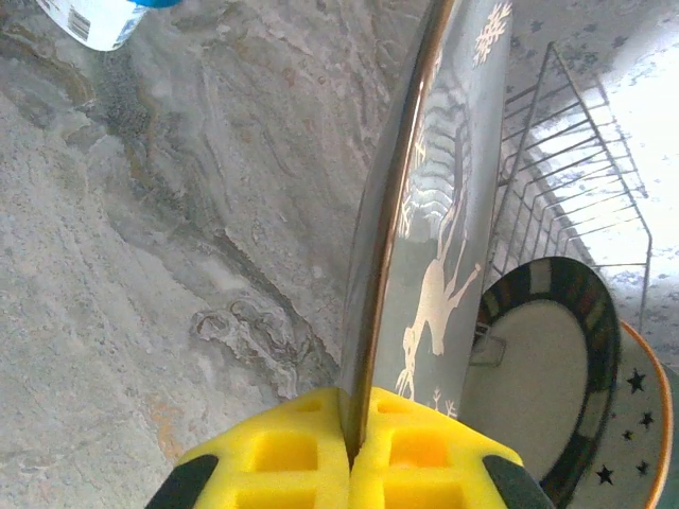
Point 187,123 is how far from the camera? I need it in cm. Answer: 29.4 cm.
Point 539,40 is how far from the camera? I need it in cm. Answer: 47.8 cm.
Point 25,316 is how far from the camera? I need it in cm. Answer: 22.9 cm.
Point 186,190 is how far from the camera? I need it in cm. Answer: 29.0 cm.
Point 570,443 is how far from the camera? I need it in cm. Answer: 24.0 cm.
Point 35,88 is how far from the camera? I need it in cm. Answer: 24.0 cm.
